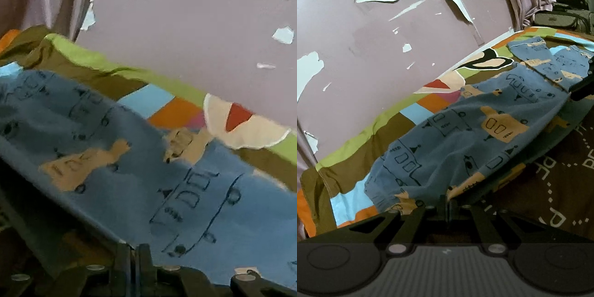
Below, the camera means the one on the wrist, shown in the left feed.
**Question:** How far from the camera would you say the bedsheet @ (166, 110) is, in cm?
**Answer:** 40.6 centimetres.

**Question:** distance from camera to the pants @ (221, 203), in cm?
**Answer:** 24.0 centimetres.

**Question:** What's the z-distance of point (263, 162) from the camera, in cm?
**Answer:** 34.4 centimetres.

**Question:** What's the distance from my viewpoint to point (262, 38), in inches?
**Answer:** 18.0 inches.

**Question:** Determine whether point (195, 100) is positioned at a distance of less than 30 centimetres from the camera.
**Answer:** No.

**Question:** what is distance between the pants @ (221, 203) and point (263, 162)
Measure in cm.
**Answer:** 12.7 centimetres.

